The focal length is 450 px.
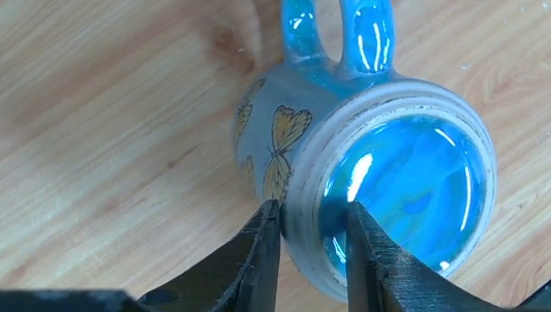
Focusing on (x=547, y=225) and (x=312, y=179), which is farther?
(x=547, y=225)

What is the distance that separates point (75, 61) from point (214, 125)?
71 millimetres

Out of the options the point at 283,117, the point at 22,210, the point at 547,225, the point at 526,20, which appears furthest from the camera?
the point at 547,225

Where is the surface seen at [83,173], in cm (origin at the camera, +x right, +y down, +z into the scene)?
(-9.5, 0.9, 23.3)

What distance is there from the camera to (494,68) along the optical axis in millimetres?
276

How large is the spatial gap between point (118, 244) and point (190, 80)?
0.315ft

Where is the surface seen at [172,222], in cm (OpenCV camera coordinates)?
(-5.6, 3.7, 25.0)

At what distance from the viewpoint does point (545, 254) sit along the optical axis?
330 millimetres

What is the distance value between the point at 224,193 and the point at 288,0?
0.379 feet

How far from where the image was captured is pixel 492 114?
0.932 ft

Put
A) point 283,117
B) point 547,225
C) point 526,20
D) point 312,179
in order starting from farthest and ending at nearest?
1. point 547,225
2. point 526,20
3. point 283,117
4. point 312,179

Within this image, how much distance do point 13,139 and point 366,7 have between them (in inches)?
6.86

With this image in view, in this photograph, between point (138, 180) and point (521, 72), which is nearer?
point (138, 180)

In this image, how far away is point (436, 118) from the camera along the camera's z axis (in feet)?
0.473

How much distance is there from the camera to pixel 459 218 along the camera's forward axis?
0.153 meters

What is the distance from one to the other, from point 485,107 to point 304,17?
16.2cm

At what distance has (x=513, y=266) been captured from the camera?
324 millimetres

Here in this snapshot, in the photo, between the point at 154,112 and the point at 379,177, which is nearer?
the point at 379,177

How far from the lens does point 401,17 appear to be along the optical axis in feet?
0.825

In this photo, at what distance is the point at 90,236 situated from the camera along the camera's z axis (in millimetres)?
242

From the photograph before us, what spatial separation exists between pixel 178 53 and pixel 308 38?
0.075m

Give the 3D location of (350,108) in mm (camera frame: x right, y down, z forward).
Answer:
(24, -15, 139)

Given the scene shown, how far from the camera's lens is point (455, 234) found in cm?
15.4
